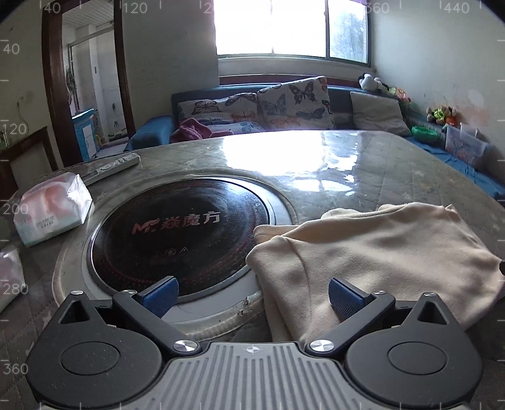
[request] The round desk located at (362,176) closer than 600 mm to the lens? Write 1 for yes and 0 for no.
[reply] 1
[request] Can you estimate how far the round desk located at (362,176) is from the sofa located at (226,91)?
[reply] around 1643 mm
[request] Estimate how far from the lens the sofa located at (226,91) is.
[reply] around 1630 mm
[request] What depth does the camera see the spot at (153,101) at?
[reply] around 1619 mm
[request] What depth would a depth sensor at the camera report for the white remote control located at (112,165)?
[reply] around 405 mm
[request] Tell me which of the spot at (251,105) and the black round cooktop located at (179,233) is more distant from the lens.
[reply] the spot at (251,105)
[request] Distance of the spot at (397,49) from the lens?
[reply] around 1763 mm
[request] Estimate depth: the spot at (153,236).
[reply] around 253 mm
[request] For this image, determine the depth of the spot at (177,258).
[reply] around 225 mm
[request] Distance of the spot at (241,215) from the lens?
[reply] around 282 mm
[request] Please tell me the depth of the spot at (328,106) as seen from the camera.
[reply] around 1716 mm
